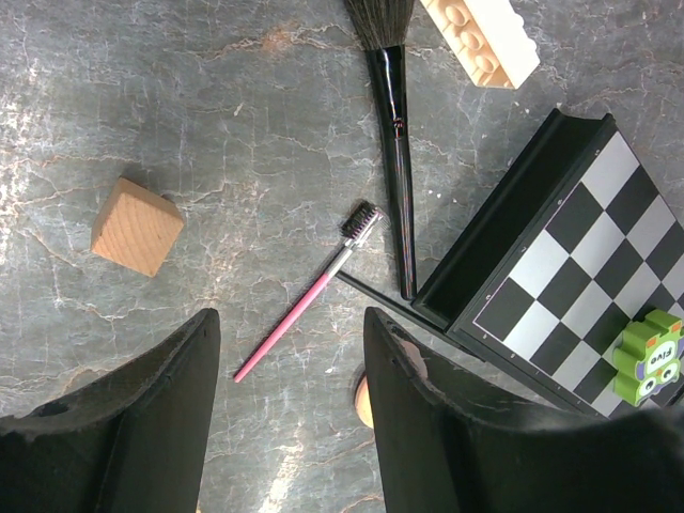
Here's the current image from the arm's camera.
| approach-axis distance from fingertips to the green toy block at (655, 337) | 0.087 m |
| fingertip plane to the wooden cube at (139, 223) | 0.056 m |
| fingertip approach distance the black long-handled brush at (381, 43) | 0.144 m |
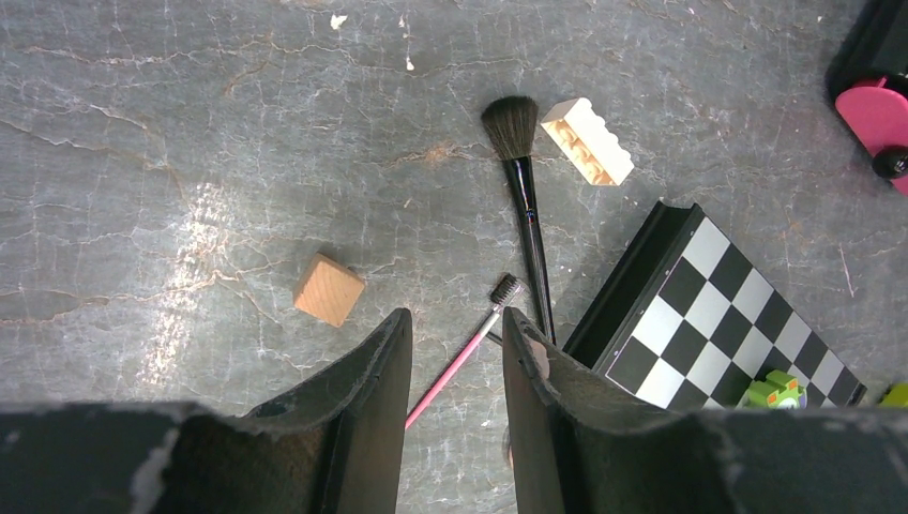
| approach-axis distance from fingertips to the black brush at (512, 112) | 0.180 m |
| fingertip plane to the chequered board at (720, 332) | 0.108 m |
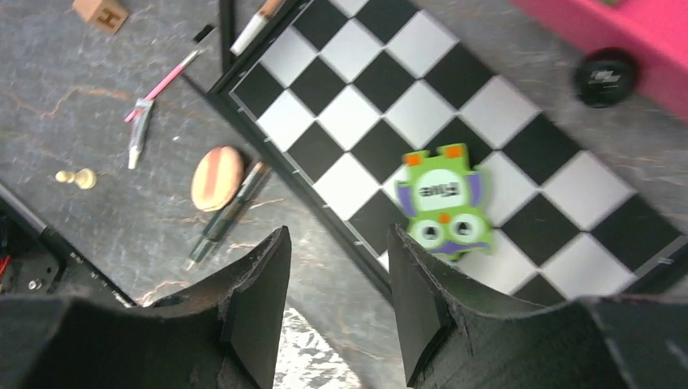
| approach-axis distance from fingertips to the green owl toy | 0.055 m |
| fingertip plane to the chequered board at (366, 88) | 0.138 m |
